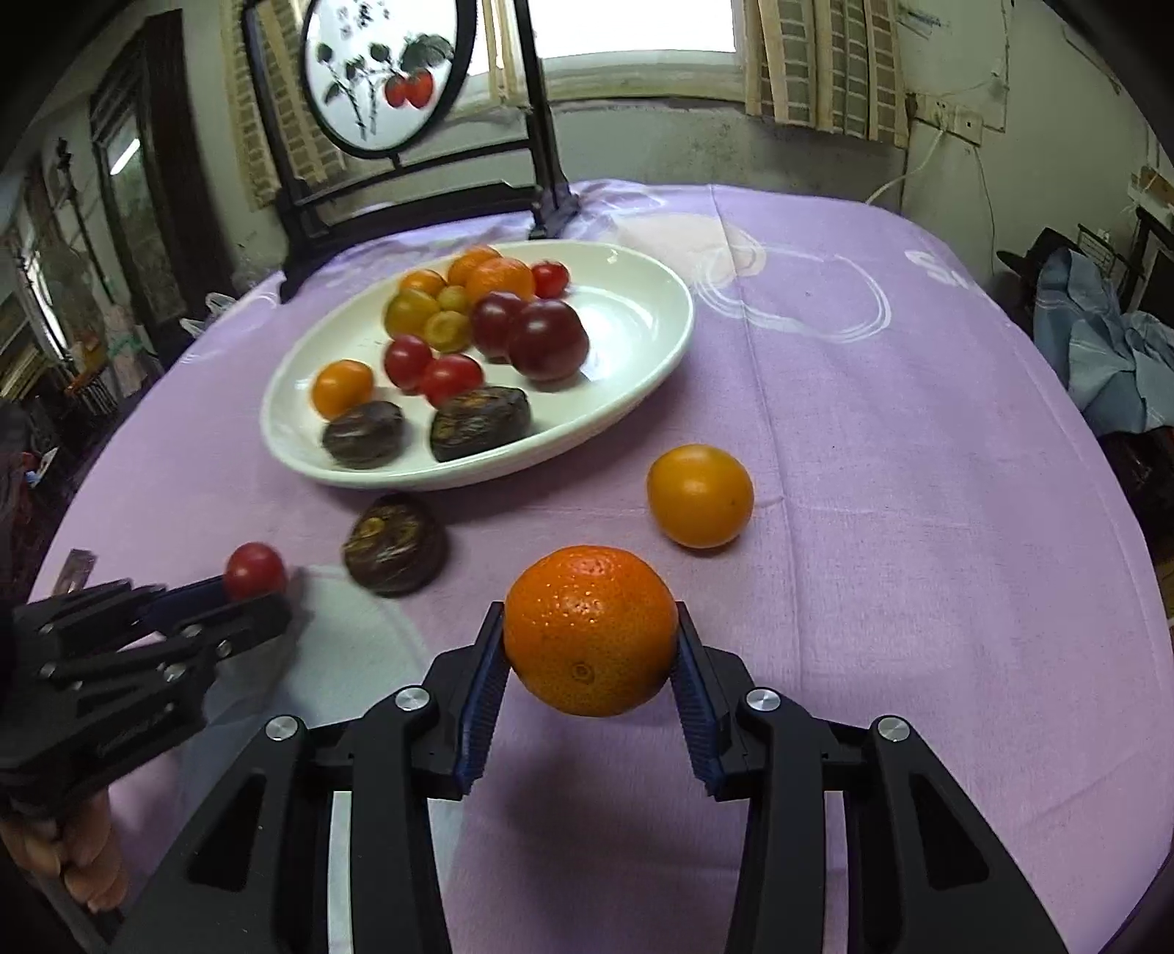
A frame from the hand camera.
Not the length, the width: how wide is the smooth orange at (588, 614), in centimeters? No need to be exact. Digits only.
4
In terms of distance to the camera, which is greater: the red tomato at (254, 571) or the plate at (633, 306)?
plate
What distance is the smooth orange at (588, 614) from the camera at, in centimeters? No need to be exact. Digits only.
9
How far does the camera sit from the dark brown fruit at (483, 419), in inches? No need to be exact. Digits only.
7
